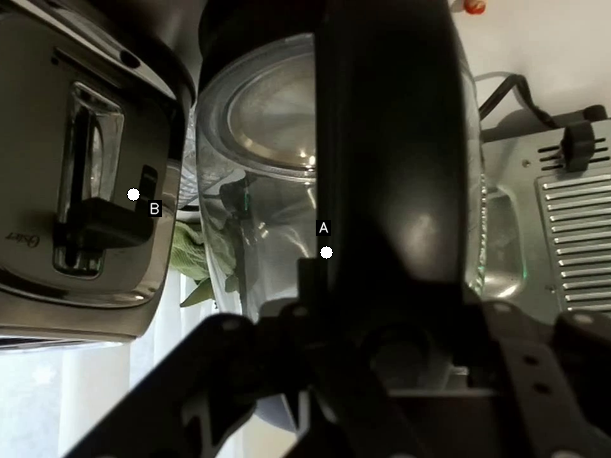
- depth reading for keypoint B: 244 millimetres
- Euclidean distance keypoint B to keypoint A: 160 millimetres
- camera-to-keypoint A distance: 118 millimetres
